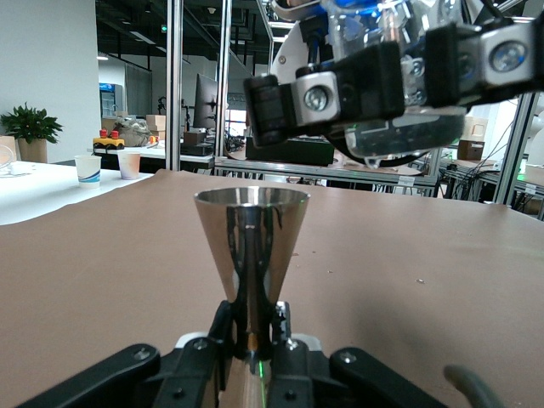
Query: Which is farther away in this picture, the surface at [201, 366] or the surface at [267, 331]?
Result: The surface at [267, 331].
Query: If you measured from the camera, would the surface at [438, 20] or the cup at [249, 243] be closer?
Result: The cup at [249, 243].
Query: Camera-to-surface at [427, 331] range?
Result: 361 mm.
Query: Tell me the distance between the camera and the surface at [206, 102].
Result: 2036 mm.
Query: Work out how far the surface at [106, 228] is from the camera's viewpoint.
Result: 588 mm.
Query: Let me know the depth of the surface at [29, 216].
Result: 624 mm.
